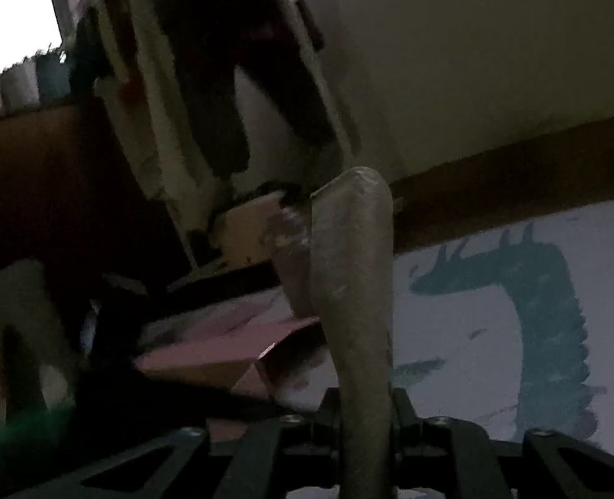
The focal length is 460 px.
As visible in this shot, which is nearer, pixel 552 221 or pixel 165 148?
pixel 552 221

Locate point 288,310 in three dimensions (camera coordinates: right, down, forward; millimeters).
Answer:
(-36, 121, 913)

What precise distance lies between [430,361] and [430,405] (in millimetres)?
86

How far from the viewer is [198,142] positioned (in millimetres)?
1233

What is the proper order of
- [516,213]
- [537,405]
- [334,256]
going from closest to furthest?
[334,256] → [537,405] → [516,213]

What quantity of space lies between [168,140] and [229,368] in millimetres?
865

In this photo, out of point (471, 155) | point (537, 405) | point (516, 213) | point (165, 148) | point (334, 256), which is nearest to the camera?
point (334, 256)

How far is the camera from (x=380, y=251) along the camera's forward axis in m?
0.139

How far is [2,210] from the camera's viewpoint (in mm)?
1408

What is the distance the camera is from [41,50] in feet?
6.267

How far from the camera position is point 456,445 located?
0.081 m

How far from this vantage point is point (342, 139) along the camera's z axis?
47.80 inches

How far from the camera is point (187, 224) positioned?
126.3 cm

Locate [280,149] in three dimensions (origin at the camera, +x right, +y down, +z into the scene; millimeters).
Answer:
(-96, -344, 1568)

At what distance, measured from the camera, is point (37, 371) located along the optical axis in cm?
72.4

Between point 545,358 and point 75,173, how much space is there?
1.839m

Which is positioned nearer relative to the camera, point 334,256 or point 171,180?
point 334,256

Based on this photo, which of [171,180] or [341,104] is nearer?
[171,180]

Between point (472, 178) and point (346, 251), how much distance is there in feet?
4.889

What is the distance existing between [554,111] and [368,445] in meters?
1.556

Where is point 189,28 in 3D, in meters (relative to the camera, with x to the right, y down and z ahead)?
(-0.339, -0.616, 1.160)

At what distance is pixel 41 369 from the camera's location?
99.9 centimetres

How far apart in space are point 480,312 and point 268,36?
3.459 feet
